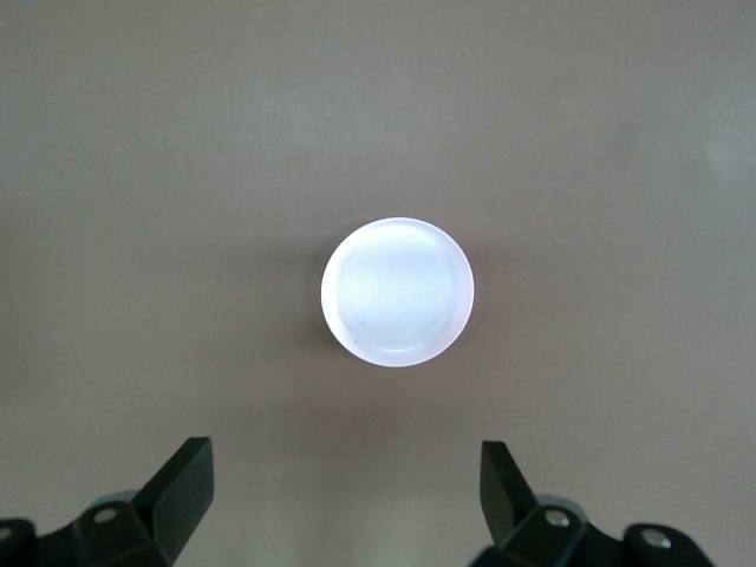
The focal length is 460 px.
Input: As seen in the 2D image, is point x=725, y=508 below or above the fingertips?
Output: Below
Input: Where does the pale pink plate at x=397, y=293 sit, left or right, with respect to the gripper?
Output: Right
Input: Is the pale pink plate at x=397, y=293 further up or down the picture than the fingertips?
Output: Up
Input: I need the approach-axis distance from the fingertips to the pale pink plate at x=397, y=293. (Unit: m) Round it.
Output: Approximately 0.41 m
